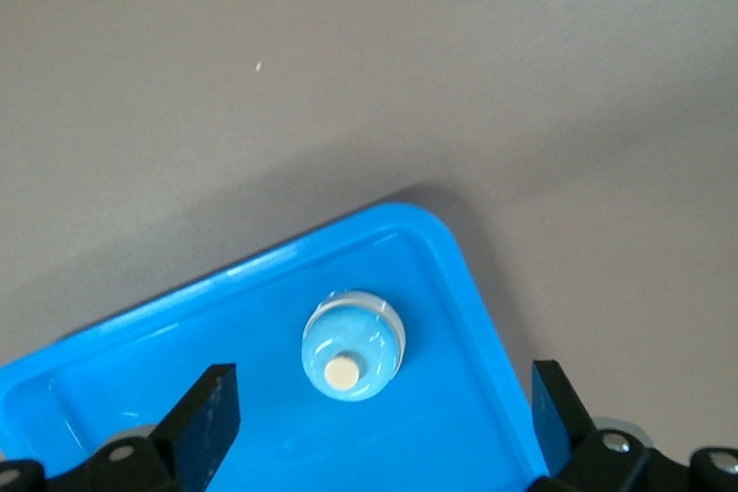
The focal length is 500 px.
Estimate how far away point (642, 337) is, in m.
0.312
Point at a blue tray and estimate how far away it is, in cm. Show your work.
Position in the image: (447, 431)
Opposite edges: (42, 350), (503, 350)
Size in the image = 503 - 42 = 461 px
Real size ~ 28.3 cm
Distance from the camera = focal length * real size / size in the image = 500 * 28.3 / 461 = 30.7 cm
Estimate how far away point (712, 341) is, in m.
0.309
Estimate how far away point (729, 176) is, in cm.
29.1
